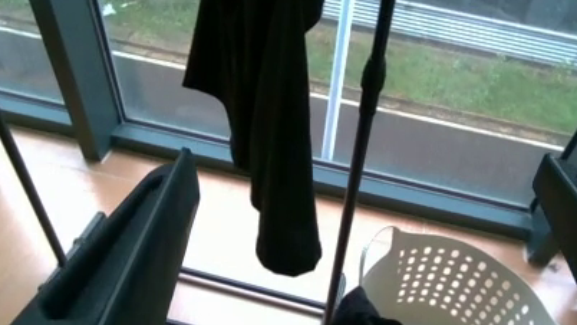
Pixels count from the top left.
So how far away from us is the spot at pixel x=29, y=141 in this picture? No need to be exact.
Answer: 1.5 m
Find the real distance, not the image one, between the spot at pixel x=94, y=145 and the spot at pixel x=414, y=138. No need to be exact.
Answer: 1.0 m
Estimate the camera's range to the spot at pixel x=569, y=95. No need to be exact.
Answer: 1.2 m
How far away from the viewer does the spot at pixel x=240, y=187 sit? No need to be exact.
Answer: 1.5 m
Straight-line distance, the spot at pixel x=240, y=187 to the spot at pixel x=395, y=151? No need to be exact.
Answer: 0.5 m
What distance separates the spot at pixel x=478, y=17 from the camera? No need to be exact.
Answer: 1.1 m
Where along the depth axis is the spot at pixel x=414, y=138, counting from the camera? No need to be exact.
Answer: 1.4 m
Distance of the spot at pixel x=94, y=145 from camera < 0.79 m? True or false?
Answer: False
